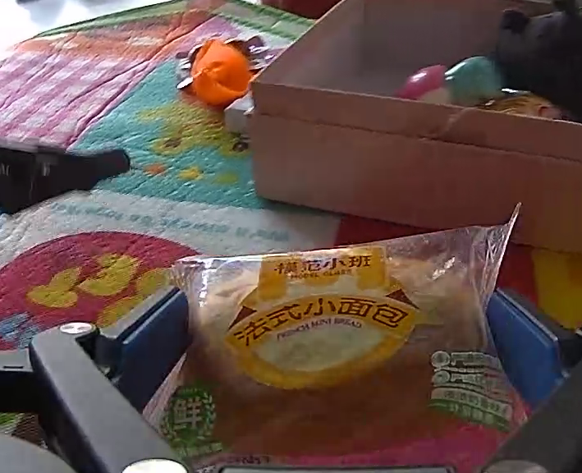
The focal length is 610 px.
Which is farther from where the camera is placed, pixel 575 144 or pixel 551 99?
pixel 551 99

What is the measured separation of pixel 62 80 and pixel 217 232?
25.8cm

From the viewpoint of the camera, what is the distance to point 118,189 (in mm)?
337

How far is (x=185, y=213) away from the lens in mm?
317

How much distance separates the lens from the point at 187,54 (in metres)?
0.48

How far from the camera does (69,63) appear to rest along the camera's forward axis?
1.642 feet

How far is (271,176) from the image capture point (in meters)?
0.31

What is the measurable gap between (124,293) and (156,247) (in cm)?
3.4

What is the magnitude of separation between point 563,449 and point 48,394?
0.216ft

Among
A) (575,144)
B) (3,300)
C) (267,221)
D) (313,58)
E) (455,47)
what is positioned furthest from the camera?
(455,47)

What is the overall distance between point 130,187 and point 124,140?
0.195 ft

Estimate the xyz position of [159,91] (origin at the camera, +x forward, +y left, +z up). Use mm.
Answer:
(441, 99, 106)

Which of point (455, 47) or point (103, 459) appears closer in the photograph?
point (103, 459)

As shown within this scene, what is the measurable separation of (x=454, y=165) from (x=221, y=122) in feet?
0.60

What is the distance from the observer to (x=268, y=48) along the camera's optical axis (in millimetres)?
497

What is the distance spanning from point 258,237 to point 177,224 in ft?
0.14

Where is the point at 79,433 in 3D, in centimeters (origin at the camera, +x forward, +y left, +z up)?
(6.9, 2.6, -2.4)

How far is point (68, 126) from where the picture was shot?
40.5 cm

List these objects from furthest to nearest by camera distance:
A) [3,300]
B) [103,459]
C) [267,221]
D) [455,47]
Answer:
[455,47]
[267,221]
[3,300]
[103,459]

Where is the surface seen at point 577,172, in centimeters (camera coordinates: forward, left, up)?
(24.4, -12.4, 2.5)

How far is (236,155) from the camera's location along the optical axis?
36.2 centimetres

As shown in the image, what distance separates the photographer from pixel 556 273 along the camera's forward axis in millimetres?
260

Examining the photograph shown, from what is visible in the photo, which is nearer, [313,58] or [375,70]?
[313,58]
